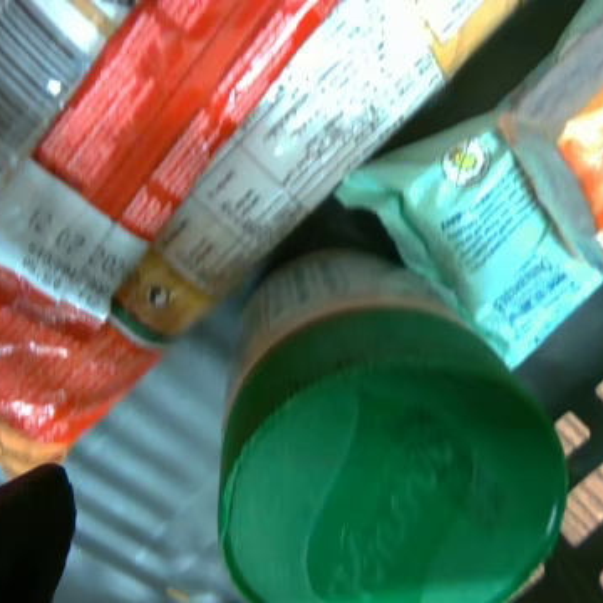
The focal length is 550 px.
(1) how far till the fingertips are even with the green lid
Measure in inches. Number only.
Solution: 0.2
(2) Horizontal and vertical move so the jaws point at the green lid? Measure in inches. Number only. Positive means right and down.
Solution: [+0.3, +0.0]
